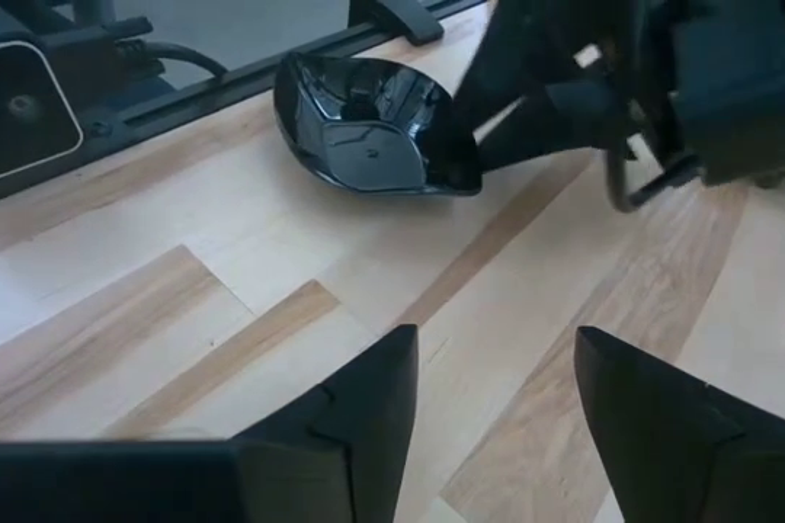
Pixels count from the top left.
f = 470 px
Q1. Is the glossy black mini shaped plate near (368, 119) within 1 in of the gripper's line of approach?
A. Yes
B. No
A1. B

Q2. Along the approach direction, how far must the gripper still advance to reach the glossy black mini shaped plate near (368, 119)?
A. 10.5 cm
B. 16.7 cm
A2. A

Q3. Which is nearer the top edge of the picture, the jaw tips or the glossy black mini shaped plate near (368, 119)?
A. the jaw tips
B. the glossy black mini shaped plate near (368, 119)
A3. B

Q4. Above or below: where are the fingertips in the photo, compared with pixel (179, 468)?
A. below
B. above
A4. B

